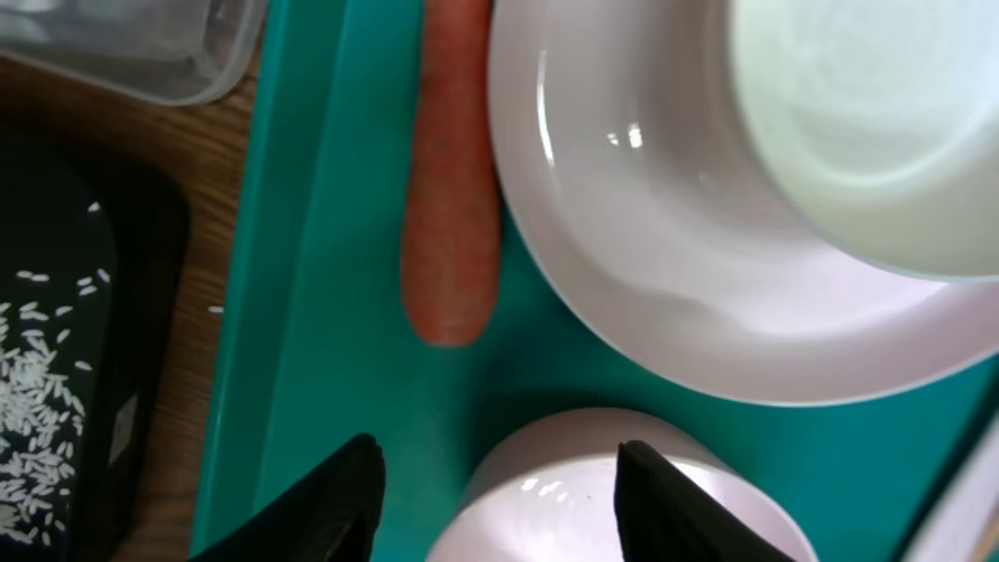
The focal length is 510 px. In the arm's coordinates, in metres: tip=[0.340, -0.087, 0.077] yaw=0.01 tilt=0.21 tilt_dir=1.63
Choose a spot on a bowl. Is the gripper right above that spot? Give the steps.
Bowl: at (536, 517)
Where the gripper would land: (500, 323)
Offset right in the picture ≈ 0.014 m
Offset up in the picture ≈ -0.075 m
Picture right, in the arm's axes = (cos(yaw), sin(yaw)) = (cos(0.01), sin(0.01)) = (1.000, 0.010)
Picture up, in the arm's axes = (-sin(yaw), cos(yaw)) = (-0.010, 1.000)
Move = offset right × picture right + offset up × picture up = 0.014 × (1.000, 0.010) + (-0.075) × (-0.010, 1.000) = (0.015, -0.075) m
Goal = tip + move = (0.340, -0.087) + (0.015, -0.075) = (0.355, -0.162) m
Length of the move = √(0.015² + (-0.075)²) = 0.076 m
Lined up (within 0.02 m)? 0.076 ≥ 0.02, so no
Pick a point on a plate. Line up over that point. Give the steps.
Plate: at (681, 258)
Where the gripper would land: (500, 323)
Offset right in the picture ≈ 0.057 m
Offset up in the picture ≈ 0.024 m
Picture right, in the arm's axes = (cos(yaw), sin(yaw)) = (cos(0.01), sin(0.01)) = (1.000, 0.010)
Picture up, in the arm's axes = (-sin(yaw), cos(yaw)) = (-0.010, 1.000)
Move = offset right × picture right + offset up × picture up = 0.057 × (1.000, 0.010) + 0.024 × (-0.010, 1.000) = (0.057, 0.025) m
Goal = tip + move = (0.340, -0.087) + (0.057, 0.025) = (0.397, -0.062) m
Length of the move = √(0.057² + 0.025²) = 0.062 m
Lined up before the move (within 0.02 m)? 0.062 ≥ 0.02, so no
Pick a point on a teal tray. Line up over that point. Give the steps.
Teal tray: at (328, 375)
Where the gripper would land: (500, 323)
Offset right in the picture ≈ -0.061 m
Offset up in the picture ≈ -0.021 m
Picture right, in the arm's axes = (cos(yaw), sin(yaw)) = (cos(0.01), sin(0.01)) = (1.000, 0.010)
Picture up, in the arm's axes = (-sin(yaw), cos(yaw)) = (-0.010, 1.000)
Move = offset right × picture right + offset up × picture up = -0.061 × (1.000, 0.010) + (-0.021) × (-0.010, 1.000) = (-0.061, -0.022) m
Goal = tip + move = (0.340, -0.087) + (-0.061, -0.022) = (0.279, -0.109) m
Length of the move = √((-0.061)² + (-0.022)²) = 0.065 m
Lined up before the move (within 0.02 m)? 0.065 ≥ 0.02, so no
